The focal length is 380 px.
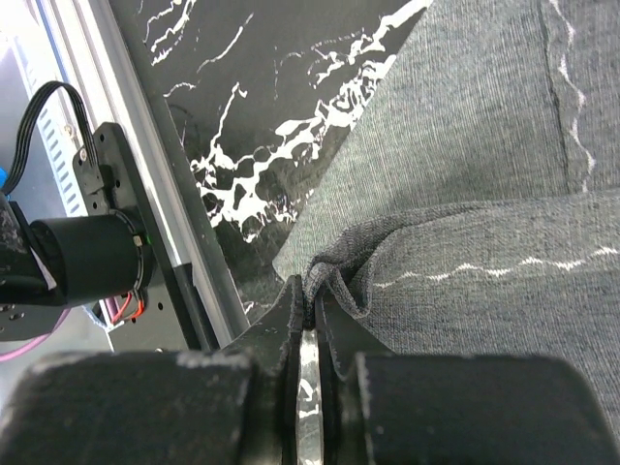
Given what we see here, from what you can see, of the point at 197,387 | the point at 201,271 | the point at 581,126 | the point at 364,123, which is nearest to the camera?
the point at 197,387

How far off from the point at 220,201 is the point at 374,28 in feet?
0.450

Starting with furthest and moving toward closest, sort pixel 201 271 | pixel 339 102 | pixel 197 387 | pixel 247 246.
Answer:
pixel 201 271 > pixel 247 246 > pixel 339 102 > pixel 197 387

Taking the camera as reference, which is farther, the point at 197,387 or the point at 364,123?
the point at 364,123

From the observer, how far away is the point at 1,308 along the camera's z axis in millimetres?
189

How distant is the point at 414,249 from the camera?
164mm

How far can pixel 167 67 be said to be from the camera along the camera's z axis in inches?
10.31

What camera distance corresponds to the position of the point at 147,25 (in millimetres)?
268

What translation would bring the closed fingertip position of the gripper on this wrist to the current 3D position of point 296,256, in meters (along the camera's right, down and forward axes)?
(-0.007, -0.009, 0.055)

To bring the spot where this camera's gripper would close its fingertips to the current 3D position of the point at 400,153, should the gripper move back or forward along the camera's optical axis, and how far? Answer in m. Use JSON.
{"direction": "forward", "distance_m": 0.020}

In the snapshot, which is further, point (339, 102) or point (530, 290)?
point (339, 102)

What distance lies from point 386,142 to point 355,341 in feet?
0.366

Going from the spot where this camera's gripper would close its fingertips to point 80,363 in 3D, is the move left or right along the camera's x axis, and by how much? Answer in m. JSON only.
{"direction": "left", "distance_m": 0.019}

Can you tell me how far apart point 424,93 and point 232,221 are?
0.466 ft

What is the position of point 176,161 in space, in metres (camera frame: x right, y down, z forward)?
(-0.097, -0.054, 0.269)

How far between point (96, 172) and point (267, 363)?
0.938 feet

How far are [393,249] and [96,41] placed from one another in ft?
0.973

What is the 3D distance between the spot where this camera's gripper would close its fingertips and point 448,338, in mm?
62

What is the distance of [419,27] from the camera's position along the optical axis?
0.160m

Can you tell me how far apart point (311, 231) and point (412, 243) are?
0.057m

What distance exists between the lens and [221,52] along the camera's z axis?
0.234 metres

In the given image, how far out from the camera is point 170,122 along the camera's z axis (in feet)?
0.876

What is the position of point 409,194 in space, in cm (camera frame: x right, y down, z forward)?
(4.3, -1.9, 17.3)

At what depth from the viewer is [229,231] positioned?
0.249 meters

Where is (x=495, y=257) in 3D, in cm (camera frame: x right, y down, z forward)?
(7.1, 0.8, 14.9)

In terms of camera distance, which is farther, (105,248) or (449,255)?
(105,248)

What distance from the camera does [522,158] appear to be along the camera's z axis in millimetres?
145
